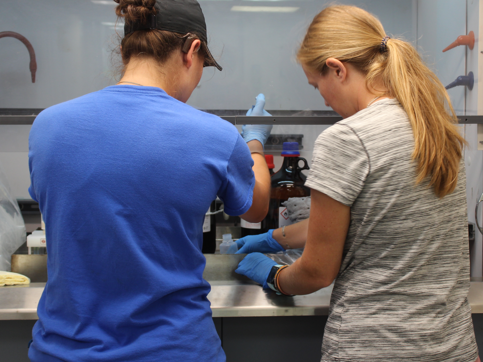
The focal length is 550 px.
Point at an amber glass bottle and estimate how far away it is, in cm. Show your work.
Pixel: (286, 186)
Opposite edges: (271, 229), (297, 143)
Size in the image = √((297 − 271)² + (229 − 143)²) = 90 px
Physical size ≈ 25.0 cm
Depth = focal length × physical size ÷ size in the image = 550 × 25.0 ÷ 90 = 152.8 cm
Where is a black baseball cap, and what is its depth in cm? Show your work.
Pixel: (175, 16)
Opposite edges: (154, 7), (223, 69)
Size in the image = √((223 − 154)² + (69 − 7)²) = 93 px
Physical size ≈ 16.7 cm
Depth = focal length × physical size ÷ size in the image = 550 × 16.7 ÷ 93 = 98.8 cm
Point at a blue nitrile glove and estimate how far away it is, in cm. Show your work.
Pixel: (257, 129)
Opposite edges: (254, 139), (261, 93)
Size in the image = √((261 − 254)² + (139 − 93)²) = 47 px
Physical size ≈ 11.9 cm
Depth = focal length × physical size ÷ size in the image = 550 × 11.9 ÷ 47 = 139.3 cm
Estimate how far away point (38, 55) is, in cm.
148.5
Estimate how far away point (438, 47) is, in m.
1.51
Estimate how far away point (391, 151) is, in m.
0.91
